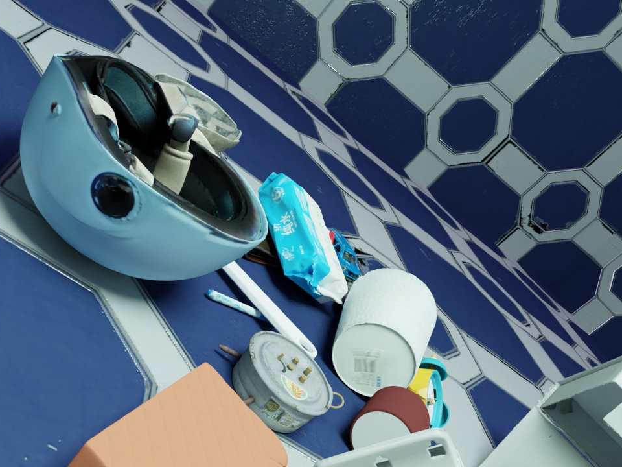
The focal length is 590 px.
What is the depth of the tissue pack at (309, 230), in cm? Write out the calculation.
Endpoints: (280, 173), (324, 302)
True size: about 20.5 cm
Apparent size = sqrt((324 - 280)^2 + (302 - 173)^2) = 136 px
Distance from the camera = focal length * true size / apparent size = 590 * 20.5 / 136 = 88.9 cm
